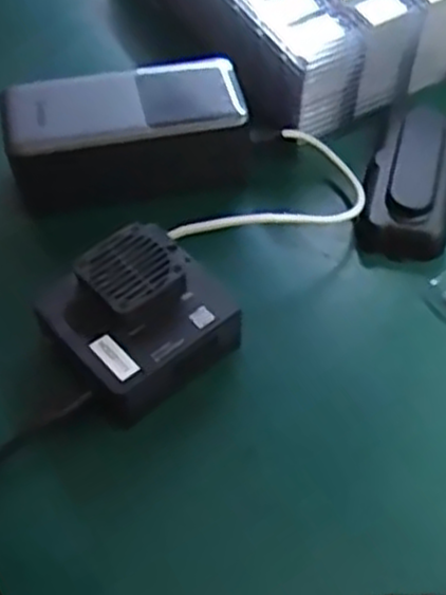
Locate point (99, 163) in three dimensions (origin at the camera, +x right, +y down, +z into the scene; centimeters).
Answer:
(-6.6, -7.2, 44.9)

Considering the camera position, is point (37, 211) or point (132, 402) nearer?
point (132, 402)

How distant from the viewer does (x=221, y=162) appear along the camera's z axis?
18.49 inches

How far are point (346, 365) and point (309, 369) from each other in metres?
0.019

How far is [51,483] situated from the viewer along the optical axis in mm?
373

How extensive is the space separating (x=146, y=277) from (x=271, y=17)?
7.18 inches

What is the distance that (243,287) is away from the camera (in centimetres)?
44.4

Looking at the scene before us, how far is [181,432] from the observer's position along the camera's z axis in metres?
0.382

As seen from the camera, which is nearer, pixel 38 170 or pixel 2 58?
pixel 38 170

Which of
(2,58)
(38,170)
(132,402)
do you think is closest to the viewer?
(132,402)

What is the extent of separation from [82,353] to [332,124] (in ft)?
0.731

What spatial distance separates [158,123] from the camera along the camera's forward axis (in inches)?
17.17

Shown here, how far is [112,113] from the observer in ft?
1.453

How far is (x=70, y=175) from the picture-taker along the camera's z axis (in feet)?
1.483

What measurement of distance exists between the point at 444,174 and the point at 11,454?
27.6cm

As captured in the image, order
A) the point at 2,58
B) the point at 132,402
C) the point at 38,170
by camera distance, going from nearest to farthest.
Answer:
the point at 132,402 < the point at 38,170 < the point at 2,58

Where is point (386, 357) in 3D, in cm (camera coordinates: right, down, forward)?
(8.5, 3.1, 40.7)

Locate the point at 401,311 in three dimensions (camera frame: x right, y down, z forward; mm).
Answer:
(96, 8, 424)

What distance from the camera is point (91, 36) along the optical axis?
2.023 feet

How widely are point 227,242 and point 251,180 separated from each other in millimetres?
70

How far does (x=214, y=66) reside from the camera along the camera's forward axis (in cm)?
45.9

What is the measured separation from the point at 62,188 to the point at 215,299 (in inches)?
4.49

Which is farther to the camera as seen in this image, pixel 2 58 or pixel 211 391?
pixel 2 58
